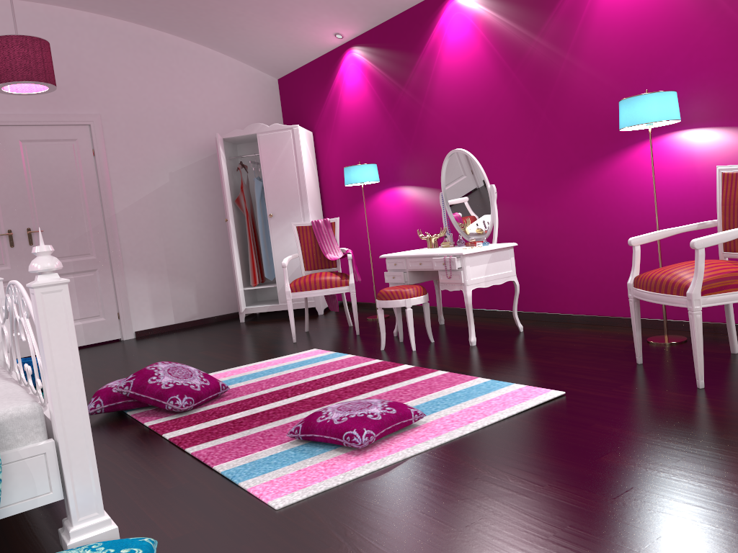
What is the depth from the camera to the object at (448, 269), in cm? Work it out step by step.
Opposite edges: (449, 256), (448, 279)
Actual size parallel to the image plane ≈ 14.2 cm
Size in the image = √((449 − 448)² + (279 − 256)²) = 23 px
Focal length ≈ 640 px
Depth = focal length × actual size / size in the image = 640 × 14.2 / 23 = 395.1 cm
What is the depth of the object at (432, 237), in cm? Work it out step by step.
Opposite edges: (417, 233), (445, 233)
Actual size parallel to the image plane ≈ 20.2 cm
Size in the image = 445 − 417 = 28 px
Depth = focal length × actual size / size in the image = 640 × 20.2 / 28 = 461.7 cm
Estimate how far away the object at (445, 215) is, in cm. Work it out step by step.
Opposite edges: (439, 193), (448, 237)
Actual size parallel to the image plane ≈ 32.6 cm
Size in the image = √((448 − 439)² + (237 − 193)²) = 45 px
Depth = focal length × actual size / size in the image = 640 × 32.6 / 45 = 463.6 cm
